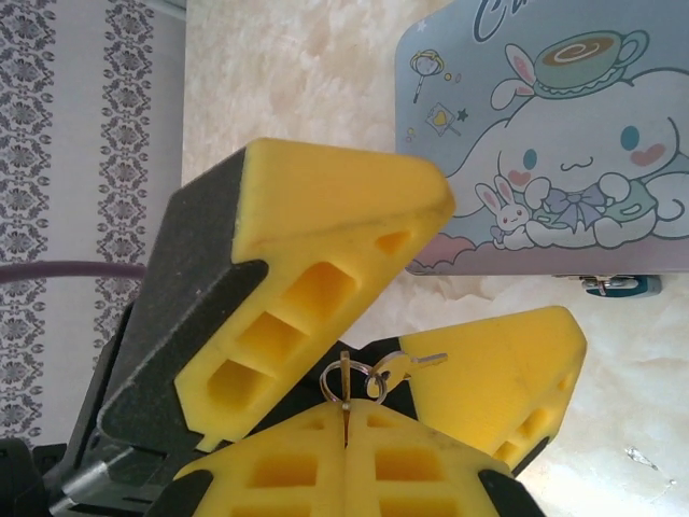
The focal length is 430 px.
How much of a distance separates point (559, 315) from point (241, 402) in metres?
0.09

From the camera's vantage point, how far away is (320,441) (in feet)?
0.24

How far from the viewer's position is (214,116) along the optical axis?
57.5 centimetres

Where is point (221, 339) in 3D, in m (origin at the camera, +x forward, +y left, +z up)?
(0.066, 0.019, -0.012)

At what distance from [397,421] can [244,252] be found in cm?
4.4

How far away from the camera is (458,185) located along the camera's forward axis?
19.4 centimetres

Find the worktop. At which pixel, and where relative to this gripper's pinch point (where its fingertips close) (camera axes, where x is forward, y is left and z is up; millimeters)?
(324, 65), offset (301, 19, 220)

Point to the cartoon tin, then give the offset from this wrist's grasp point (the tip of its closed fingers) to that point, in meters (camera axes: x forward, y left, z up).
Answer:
(538, 141), offset (0.072, -0.076, 0.083)

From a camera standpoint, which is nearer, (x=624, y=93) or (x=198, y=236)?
(x=198, y=236)

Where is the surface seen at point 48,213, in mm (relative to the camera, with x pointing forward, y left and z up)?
(600, 424, 71)

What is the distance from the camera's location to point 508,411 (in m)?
0.12

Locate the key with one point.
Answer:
(345, 402)

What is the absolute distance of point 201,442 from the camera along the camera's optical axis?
0.07 metres

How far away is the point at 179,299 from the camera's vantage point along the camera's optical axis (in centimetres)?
6.8

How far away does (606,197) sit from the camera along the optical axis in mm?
148

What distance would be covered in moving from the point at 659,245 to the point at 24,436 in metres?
0.75

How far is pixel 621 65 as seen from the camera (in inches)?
5.69

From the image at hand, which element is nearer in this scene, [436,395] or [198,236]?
[198,236]

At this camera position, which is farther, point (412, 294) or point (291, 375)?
point (412, 294)

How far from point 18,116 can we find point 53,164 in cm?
7.1
